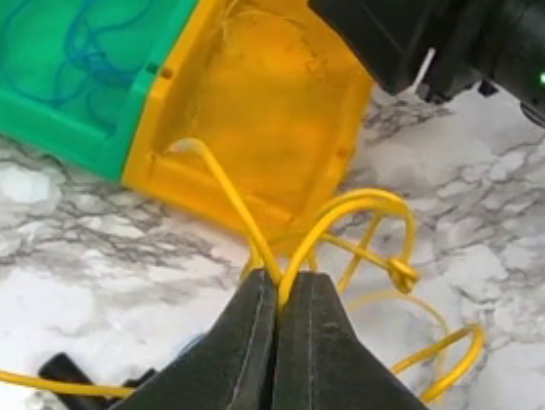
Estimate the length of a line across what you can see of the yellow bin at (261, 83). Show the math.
Real span: about 11.9 cm
Opposite edges: (175, 47), (355, 135)
Span in the image = sqrt((355 - 175)^2 + (135 - 47)^2) = 200 px
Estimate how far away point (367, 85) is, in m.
0.499
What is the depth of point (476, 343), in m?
0.523
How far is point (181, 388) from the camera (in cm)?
8.8
